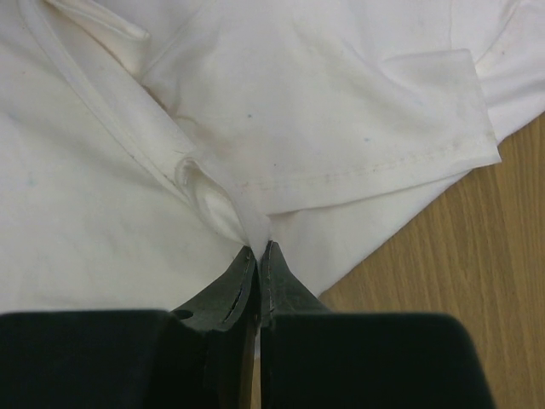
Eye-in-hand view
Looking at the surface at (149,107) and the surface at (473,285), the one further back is the surface at (473,285).
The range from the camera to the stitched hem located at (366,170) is 20.4cm.
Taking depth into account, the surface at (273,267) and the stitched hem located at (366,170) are 11.7cm apart.
